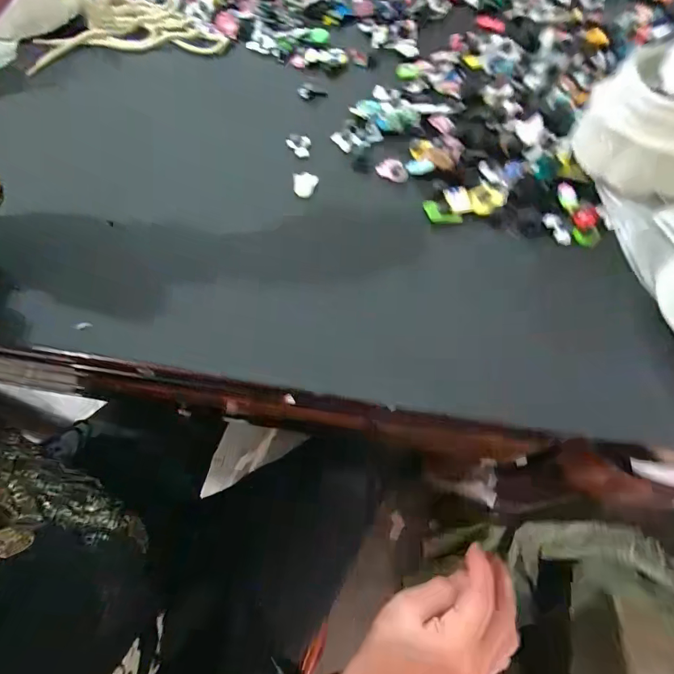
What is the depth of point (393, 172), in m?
0.381
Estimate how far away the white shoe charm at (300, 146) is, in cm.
40.6
